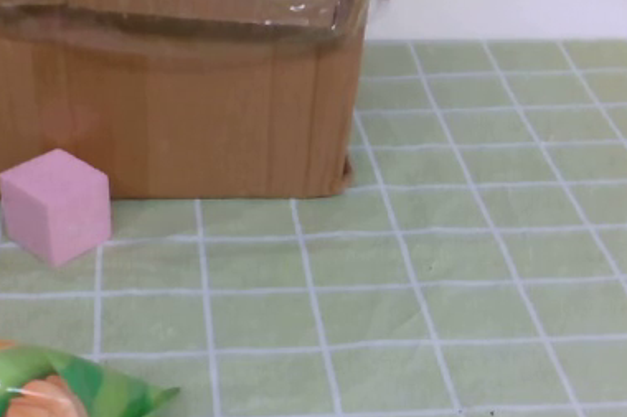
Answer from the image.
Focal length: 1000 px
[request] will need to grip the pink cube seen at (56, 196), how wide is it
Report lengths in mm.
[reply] 53 millimetres
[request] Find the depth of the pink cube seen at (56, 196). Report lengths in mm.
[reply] 453 millimetres
